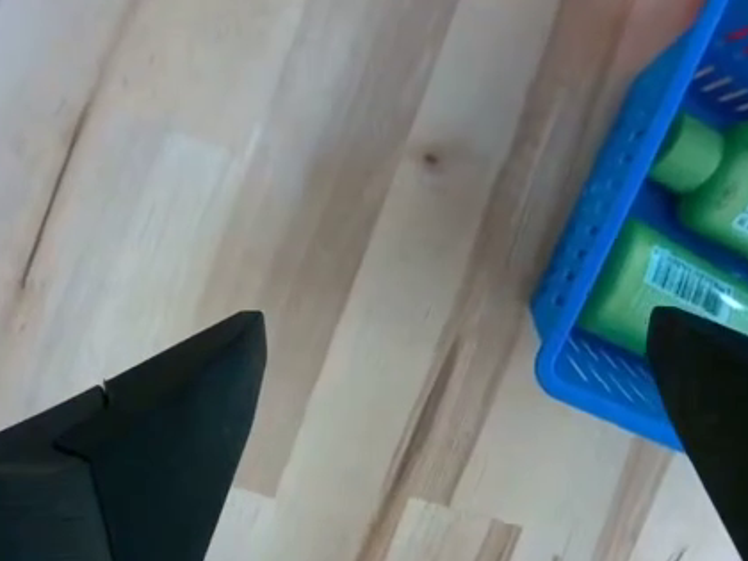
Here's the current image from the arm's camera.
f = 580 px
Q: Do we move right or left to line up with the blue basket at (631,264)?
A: Right!
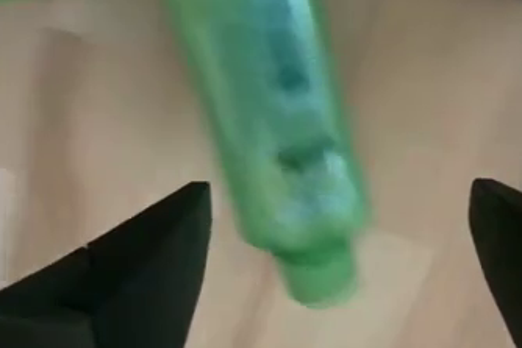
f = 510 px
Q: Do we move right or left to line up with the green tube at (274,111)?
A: Left!
